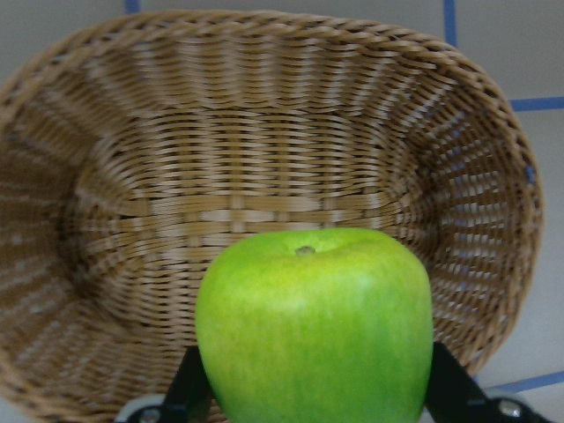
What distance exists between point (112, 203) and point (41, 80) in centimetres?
8.7

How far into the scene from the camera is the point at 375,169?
0.30 m

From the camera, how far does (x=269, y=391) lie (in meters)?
0.13

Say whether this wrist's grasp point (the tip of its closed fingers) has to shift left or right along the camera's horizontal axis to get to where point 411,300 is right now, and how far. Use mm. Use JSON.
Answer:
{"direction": "right", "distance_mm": 29}

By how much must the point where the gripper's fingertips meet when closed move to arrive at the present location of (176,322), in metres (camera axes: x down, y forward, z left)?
(0.018, 0.116, 0.084)

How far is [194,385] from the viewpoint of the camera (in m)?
0.12

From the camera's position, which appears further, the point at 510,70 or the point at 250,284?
the point at 510,70

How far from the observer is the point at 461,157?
28.4 centimetres

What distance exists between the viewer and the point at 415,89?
10.42 inches

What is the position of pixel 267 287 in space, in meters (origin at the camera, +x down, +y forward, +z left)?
(0.024, 0.127, 0.005)

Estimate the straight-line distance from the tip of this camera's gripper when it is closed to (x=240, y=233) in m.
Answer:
0.13

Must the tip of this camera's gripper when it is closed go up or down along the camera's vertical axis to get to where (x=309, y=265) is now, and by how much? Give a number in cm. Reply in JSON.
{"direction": "up", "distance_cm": 4.0}

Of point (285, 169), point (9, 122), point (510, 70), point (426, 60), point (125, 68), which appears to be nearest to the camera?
point (9, 122)

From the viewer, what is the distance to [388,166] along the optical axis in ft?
0.98

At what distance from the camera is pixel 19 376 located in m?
0.20

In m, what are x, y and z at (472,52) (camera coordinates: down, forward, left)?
(-0.127, 0.327, -0.151)

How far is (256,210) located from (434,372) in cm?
17.0

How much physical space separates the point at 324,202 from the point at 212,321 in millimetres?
173

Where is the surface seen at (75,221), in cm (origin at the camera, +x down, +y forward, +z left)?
(0.6, 26.1, 13.3)

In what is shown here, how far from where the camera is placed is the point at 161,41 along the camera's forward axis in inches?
8.63

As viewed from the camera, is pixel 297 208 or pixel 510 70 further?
pixel 510 70

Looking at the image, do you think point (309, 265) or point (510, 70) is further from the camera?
point (510, 70)

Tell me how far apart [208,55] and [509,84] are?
25.1cm

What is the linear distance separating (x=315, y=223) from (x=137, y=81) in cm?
14.6

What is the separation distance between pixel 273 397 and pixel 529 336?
1.044ft

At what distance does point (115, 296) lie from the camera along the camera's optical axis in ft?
0.88

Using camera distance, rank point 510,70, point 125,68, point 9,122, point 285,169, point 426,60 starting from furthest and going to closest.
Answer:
point 510,70 → point 285,169 → point 426,60 → point 125,68 → point 9,122
